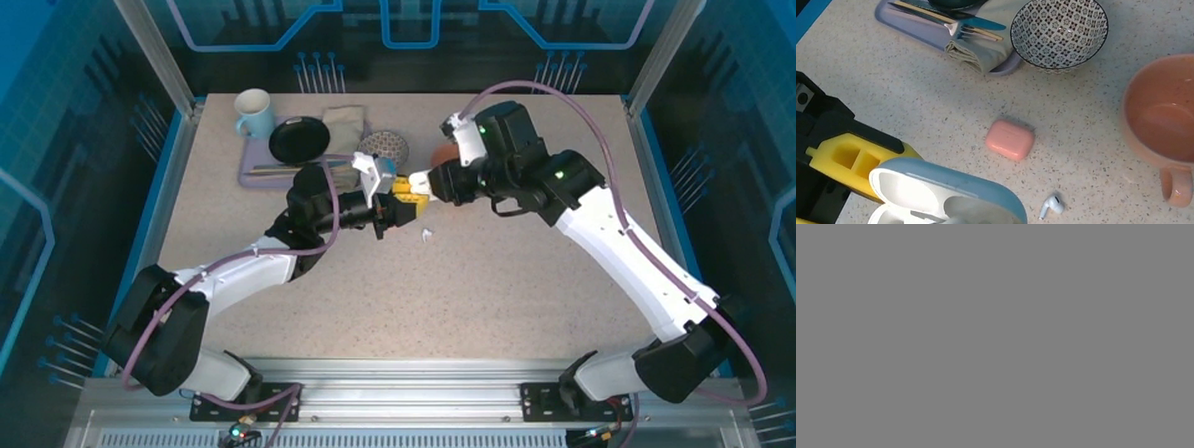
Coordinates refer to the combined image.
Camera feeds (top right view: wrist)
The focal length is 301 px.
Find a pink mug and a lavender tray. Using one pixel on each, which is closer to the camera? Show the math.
Pink mug: at (1168, 120), depth ≈ 34.9 cm
Lavender tray: at (908, 23), depth ≈ 53.1 cm
Comparison: 34.9 < 53.1
Closer to the camera: pink mug
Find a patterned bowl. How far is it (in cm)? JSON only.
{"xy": [1060, 29], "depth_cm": 42.0}
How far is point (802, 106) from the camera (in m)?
0.154
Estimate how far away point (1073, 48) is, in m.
0.410
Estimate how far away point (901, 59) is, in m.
0.514
